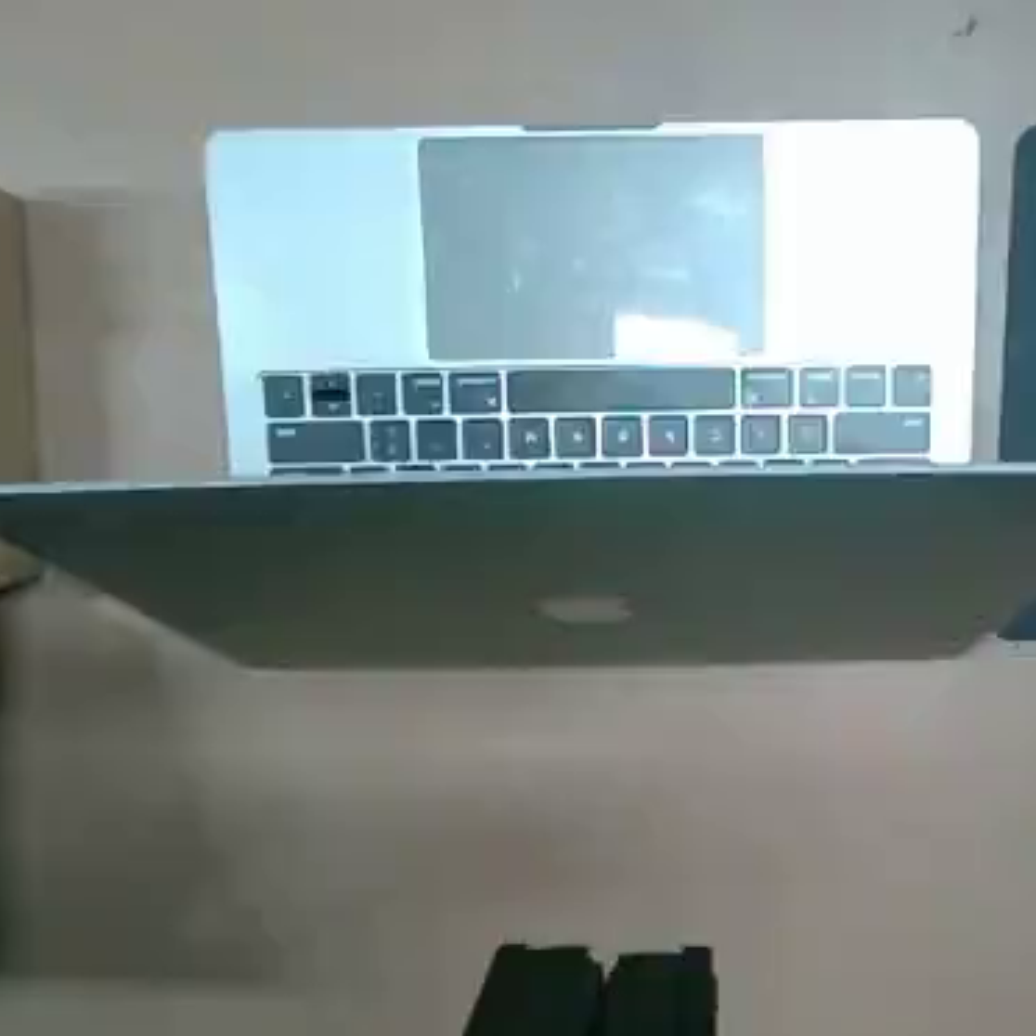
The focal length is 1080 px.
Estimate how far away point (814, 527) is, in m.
0.29
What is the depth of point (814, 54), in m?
0.42
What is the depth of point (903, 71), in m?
0.42
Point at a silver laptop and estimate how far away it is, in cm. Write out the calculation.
Location: (460, 299)
Endpoints: (218, 306), (972, 291)
Span in pixels = sqrt((972 - 218)^2 + (306 - 291)^2) = 754 px
Actual span ≈ 30.5 cm
Depth = focal length * actual span / span in pixels = 1080 * 30.5 / 754 = 43.7 cm
